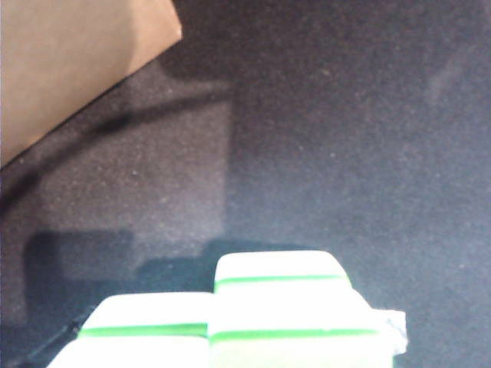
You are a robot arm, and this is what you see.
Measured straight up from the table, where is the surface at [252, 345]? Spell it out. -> Four centimetres.
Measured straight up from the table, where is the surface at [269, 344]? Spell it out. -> Four centimetres.
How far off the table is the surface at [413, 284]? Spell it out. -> Zero centimetres.
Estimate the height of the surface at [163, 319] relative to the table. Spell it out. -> Three centimetres.
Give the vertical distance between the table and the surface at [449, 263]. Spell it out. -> Zero centimetres.
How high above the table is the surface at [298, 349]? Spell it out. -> Five centimetres.
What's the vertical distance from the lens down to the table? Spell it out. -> Ten centimetres.
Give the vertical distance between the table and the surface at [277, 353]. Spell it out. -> Five centimetres.
